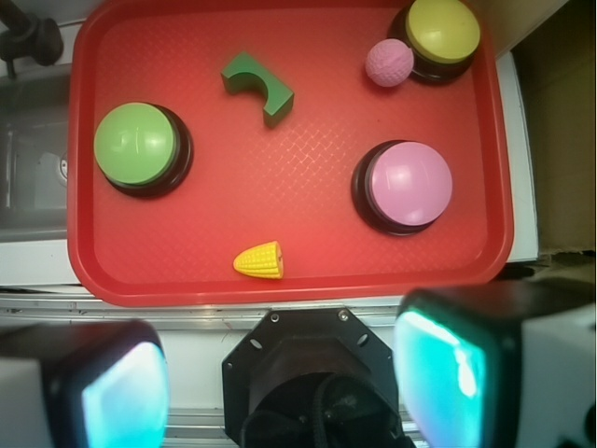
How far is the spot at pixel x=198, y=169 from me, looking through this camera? About 29.9 cm.
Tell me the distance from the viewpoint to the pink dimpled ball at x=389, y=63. About 27.9 cm.
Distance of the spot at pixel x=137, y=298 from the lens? About 28.2 cm.
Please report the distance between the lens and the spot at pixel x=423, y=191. About 27.1 cm.
